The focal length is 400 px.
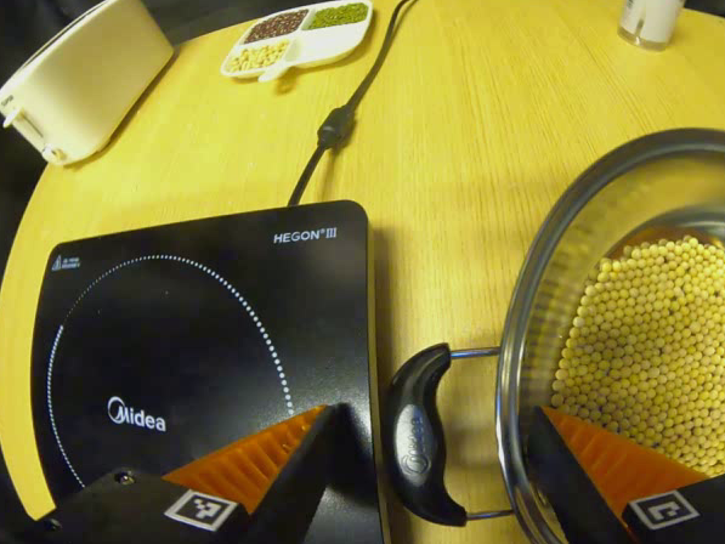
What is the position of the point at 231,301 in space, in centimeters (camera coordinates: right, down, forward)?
(-6.7, 1.7, 19.0)

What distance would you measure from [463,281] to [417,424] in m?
0.114

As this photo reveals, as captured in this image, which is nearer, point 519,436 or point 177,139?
point 519,436

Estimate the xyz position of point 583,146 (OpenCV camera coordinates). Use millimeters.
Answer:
(159, -105, 236)

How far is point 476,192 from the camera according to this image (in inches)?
9.52

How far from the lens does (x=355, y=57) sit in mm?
326

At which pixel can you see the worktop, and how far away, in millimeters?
(469,129), 263 millimeters

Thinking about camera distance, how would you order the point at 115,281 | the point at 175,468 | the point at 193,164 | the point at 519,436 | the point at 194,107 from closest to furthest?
the point at 519,436 < the point at 175,468 < the point at 115,281 < the point at 193,164 < the point at 194,107

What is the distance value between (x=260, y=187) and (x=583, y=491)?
28.5cm

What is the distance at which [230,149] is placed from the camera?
0.310 meters

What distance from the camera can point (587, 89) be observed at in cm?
25.6

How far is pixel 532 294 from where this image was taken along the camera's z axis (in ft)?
0.438

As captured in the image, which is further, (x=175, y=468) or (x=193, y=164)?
(x=193, y=164)

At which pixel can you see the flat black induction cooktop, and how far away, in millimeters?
[202, 346], 185 millimeters

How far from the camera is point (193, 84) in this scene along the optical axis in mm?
375

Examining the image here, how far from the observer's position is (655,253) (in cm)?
18.1

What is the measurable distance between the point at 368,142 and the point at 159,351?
0.215 meters

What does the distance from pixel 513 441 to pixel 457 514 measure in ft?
0.140

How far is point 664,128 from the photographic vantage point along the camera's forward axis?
22.4cm

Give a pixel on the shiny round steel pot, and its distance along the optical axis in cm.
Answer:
(706, 335), 15.8 cm
